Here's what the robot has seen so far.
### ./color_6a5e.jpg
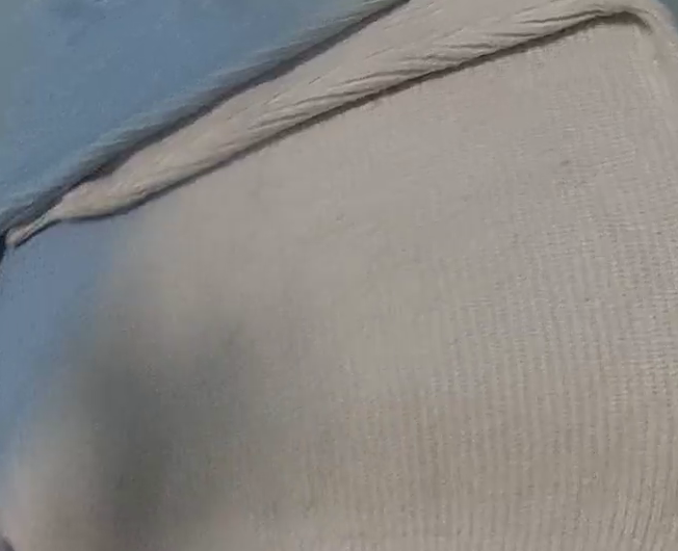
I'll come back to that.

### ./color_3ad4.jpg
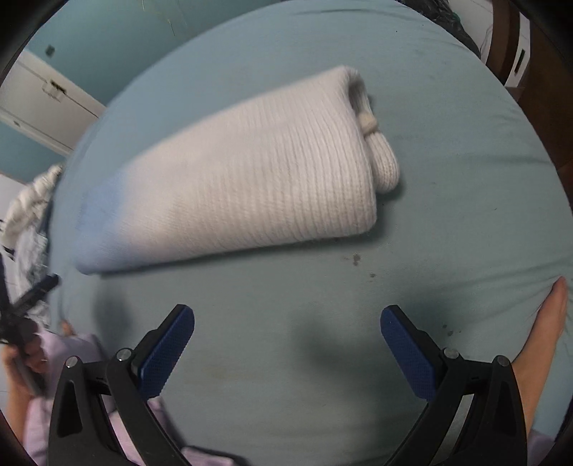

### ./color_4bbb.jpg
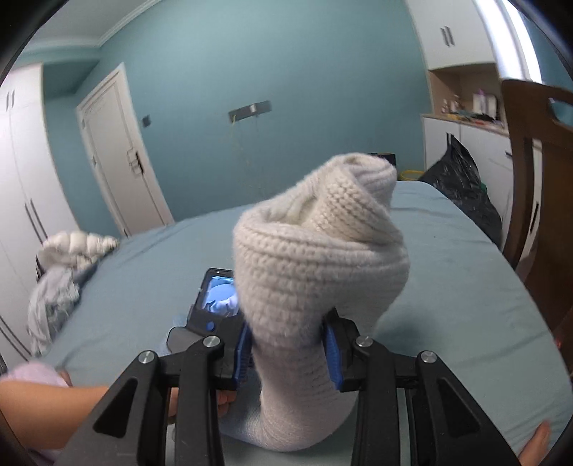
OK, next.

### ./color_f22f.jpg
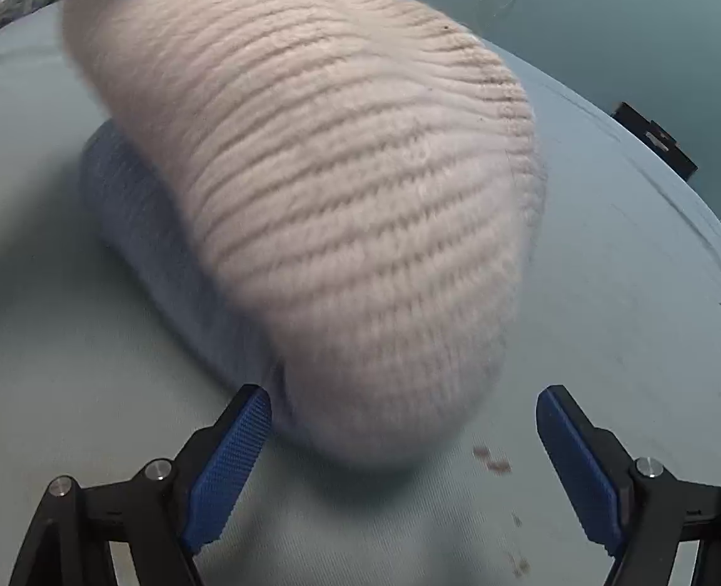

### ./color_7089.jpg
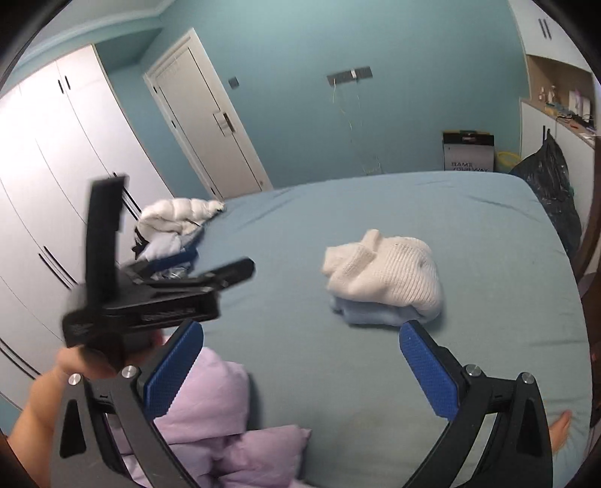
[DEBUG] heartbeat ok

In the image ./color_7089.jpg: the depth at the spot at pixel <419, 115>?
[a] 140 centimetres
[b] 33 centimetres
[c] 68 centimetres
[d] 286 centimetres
a
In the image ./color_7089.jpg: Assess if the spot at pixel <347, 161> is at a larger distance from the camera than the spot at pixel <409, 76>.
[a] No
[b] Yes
b
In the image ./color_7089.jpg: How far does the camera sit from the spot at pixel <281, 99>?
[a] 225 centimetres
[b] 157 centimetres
b
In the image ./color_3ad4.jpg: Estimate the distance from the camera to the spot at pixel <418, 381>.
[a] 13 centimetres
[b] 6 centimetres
b
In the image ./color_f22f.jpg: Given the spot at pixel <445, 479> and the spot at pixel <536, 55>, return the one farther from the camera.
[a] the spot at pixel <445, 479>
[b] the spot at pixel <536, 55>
b
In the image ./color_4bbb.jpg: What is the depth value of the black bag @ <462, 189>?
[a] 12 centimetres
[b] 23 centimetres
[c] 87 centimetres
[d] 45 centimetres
c
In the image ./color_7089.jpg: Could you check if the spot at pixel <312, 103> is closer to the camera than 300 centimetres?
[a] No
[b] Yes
b
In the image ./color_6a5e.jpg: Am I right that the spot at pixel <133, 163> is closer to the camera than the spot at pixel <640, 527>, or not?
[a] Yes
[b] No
b
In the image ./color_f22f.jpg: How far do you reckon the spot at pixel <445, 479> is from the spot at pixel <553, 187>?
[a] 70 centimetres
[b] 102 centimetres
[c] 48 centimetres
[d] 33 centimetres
d
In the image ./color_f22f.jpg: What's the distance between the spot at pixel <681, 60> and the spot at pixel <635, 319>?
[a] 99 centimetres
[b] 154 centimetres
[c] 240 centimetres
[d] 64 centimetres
b
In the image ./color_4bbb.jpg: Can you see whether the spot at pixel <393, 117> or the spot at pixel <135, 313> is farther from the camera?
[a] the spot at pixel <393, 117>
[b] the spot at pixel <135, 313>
a
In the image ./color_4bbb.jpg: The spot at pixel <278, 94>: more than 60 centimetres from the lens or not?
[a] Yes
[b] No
a
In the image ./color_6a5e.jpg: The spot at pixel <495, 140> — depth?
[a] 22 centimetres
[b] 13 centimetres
a
